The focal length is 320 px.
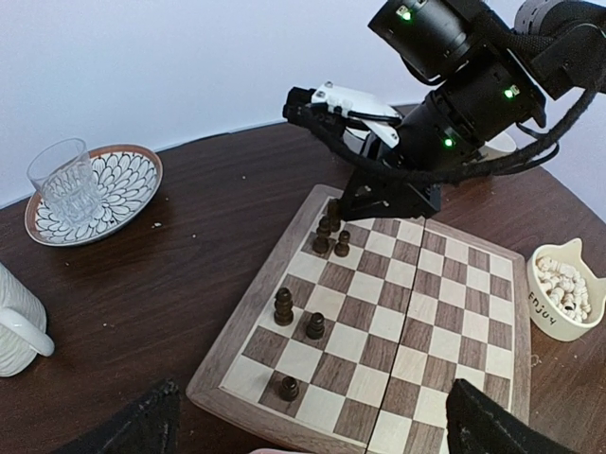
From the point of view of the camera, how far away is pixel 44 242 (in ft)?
0.910

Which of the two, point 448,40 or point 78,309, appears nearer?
point 448,40

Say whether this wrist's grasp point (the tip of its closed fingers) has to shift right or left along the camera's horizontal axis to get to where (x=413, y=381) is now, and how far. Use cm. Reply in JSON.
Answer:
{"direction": "right", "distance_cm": 8.2}

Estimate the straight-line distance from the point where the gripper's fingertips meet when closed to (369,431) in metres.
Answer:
0.151

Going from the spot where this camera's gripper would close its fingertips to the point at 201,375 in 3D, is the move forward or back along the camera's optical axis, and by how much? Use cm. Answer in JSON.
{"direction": "forward", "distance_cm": 13.1}

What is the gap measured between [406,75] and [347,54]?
18.9 centimetres

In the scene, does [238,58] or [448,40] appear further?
[238,58]

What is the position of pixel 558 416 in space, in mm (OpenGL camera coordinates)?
(255, -187, -226)

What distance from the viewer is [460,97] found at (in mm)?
190

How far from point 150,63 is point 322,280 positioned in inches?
16.10

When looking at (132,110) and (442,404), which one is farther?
(132,110)

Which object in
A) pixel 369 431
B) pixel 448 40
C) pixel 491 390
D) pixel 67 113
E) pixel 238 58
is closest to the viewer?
pixel 448 40

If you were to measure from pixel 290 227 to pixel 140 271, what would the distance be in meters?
0.173

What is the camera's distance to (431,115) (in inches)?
8.26

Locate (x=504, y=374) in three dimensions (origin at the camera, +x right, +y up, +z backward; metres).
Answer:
(0.177, -0.128, -0.239)

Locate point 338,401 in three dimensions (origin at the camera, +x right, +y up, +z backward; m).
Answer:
(0.020, -0.126, -0.221)

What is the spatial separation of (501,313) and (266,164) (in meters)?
0.370

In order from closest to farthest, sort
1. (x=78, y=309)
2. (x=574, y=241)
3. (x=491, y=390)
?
(x=491, y=390), (x=78, y=309), (x=574, y=241)

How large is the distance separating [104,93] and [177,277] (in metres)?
0.322

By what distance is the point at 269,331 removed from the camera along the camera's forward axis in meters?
0.258

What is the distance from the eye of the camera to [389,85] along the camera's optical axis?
666 mm

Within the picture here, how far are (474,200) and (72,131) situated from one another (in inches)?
25.40

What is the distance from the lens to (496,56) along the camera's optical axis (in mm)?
162

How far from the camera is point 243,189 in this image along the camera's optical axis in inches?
16.50

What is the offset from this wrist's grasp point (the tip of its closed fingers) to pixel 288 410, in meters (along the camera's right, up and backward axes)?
(-0.019, -0.077, -0.120)

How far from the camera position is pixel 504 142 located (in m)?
0.497

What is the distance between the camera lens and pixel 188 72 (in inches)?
17.24
